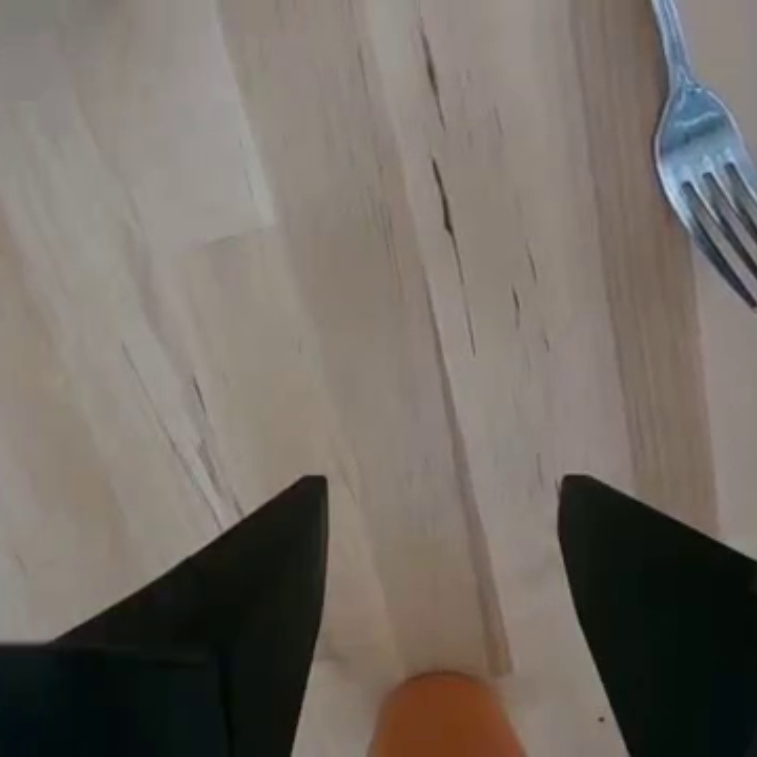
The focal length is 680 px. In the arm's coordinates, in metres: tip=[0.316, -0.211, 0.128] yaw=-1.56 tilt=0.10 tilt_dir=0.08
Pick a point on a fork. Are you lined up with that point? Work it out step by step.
Fork: at (713, 156)
Going straight down, the gripper lands at: (413, 341)
Error right in the image ≈ 0.095 m
Error up in the image ≈ 0.061 m
Image right, in the arm's axes = (cos(yaw), sin(yaw)) = (cos(-1.56), sin(-1.56)) = (0.011, -1.000)
Image up, in the arm's axes = (-sin(yaw), cos(yaw)) = (1.000, 0.011)
Move = error right × image right + error up × image up = 0.095 × (0.011, -1.000) + 0.061 × (1.000, 0.011) = (0.062, -0.094) m
Target = tip + move = (0.316, -0.211) + (0.062, -0.094) = (0.378, -0.305) m
Distance to move = √(0.062² + (-0.094)²) = 0.113 m
Lined up (within 0.02 m)? 0.113 ≥ 0.02, so no
